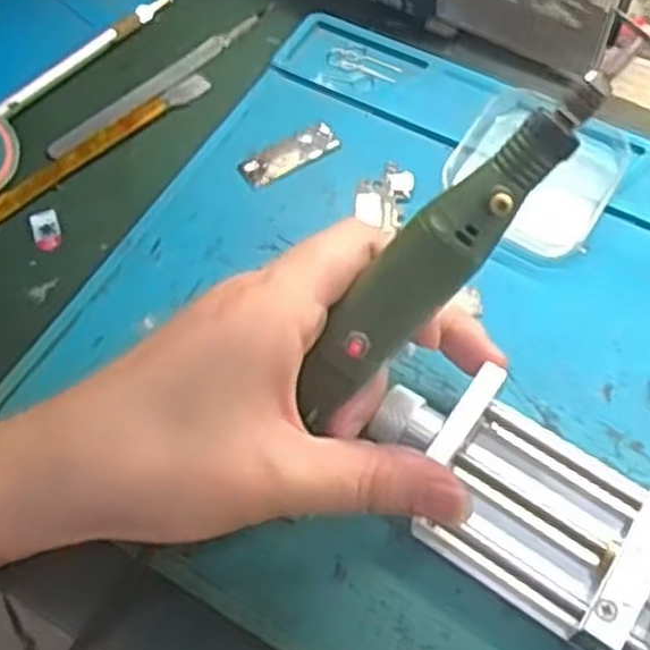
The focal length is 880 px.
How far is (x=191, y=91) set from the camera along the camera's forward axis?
1.289ft

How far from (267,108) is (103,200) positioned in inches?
3.23

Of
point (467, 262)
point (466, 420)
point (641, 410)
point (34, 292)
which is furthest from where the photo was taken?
point (34, 292)

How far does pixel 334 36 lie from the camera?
0.401m

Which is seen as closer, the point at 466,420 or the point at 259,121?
the point at 466,420

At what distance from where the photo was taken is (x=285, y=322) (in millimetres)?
253

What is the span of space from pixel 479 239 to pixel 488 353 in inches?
2.47

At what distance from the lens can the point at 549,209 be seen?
0.347m

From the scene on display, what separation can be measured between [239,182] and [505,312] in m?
0.124

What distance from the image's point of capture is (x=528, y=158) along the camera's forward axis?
0.237 metres

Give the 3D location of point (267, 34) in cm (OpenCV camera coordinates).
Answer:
(-2.7, -13.8, 40.7)

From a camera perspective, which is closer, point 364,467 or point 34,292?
point 364,467

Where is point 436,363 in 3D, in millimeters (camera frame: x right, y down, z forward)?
(42, 14, 331)

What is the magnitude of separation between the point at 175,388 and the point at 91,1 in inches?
9.99

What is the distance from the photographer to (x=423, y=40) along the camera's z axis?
0.401 metres

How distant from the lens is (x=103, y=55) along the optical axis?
40.1cm

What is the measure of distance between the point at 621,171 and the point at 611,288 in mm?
49

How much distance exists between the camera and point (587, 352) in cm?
32.4

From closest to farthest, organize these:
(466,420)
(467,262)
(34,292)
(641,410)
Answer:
(467,262)
(466,420)
(641,410)
(34,292)

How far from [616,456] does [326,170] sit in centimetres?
16.2

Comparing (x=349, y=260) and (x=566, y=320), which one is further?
(x=566, y=320)

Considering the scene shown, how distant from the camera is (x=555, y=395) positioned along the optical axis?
31.7 cm

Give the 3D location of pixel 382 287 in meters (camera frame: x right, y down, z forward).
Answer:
(0.017, -0.011, 0.255)
